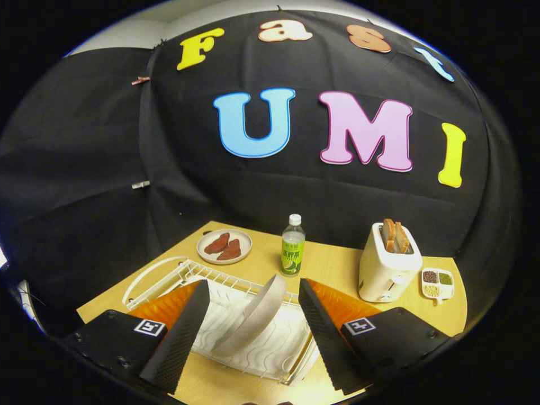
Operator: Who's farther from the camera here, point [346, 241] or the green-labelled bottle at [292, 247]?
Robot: point [346, 241]
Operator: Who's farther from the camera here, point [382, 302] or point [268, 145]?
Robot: point [268, 145]
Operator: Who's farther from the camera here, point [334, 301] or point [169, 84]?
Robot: point [169, 84]
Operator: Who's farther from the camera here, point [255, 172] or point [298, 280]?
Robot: point [255, 172]
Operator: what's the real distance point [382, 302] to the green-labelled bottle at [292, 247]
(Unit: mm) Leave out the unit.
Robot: 301
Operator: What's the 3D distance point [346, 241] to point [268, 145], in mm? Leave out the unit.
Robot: 525
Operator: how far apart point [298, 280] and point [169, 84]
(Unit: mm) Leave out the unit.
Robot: 1103
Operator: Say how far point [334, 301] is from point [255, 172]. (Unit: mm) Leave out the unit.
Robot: 644
